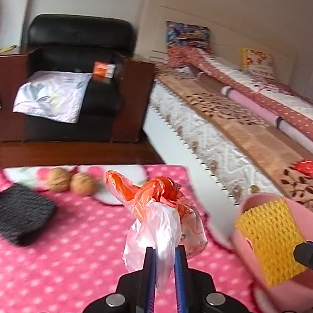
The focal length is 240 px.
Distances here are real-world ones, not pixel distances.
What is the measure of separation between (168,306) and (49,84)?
1.311 meters

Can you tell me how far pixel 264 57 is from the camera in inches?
81.78

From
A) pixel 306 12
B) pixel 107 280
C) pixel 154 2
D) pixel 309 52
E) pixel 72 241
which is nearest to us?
pixel 107 280

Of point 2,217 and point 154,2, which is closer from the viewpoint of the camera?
point 2,217

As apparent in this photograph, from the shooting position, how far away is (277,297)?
0.245 meters

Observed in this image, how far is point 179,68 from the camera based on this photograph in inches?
65.40

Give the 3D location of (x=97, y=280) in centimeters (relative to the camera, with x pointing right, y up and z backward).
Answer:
(-6.5, -13.1, -22.8)

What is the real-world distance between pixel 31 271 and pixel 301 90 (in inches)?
131.18

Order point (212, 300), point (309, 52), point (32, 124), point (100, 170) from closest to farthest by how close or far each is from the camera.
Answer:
point (212, 300), point (100, 170), point (32, 124), point (309, 52)

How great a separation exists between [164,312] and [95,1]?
6.785 ft

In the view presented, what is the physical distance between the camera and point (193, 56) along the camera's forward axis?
5.039 feet

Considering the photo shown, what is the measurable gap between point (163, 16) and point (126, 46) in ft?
1.299

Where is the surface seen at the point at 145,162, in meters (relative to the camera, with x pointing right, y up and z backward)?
(-0.065, -0.034, -1.430)

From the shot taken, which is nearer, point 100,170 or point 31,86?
point 100,170

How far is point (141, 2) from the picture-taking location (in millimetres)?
1730

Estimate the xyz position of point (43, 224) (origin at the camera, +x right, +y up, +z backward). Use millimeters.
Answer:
(-135, -76, -253)

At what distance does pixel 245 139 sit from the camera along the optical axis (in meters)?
0.747

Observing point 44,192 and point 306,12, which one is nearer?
point 44,192

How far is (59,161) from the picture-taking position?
1263 mm

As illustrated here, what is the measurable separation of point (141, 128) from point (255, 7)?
174.9cm

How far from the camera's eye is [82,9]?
63.64 inches

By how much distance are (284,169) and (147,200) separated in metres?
0.585

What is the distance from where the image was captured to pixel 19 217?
257 millimetres
